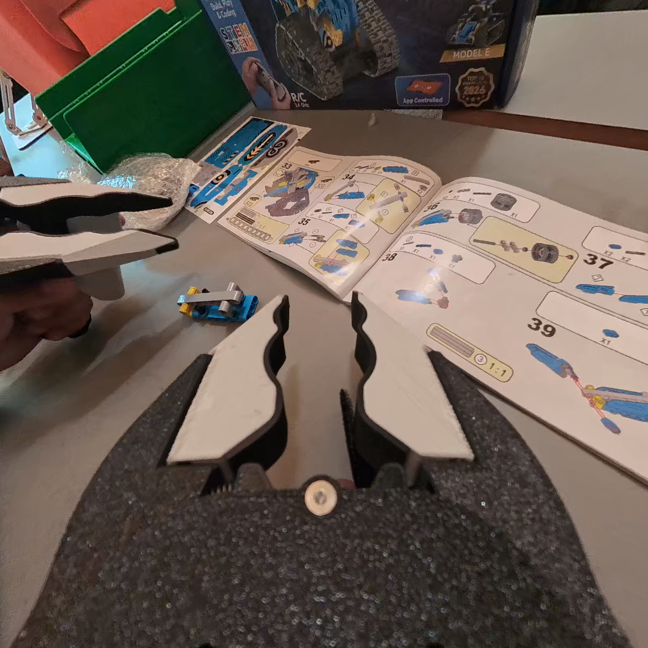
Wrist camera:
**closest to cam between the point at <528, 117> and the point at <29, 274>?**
The point at <29, 274>.

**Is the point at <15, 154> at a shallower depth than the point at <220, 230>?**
No.

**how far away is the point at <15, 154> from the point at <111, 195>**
89.4 cm.

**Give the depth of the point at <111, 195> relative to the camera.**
19.9 cm.

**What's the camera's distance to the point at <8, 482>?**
21.4 cm.

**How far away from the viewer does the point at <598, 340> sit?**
13.8 cm.

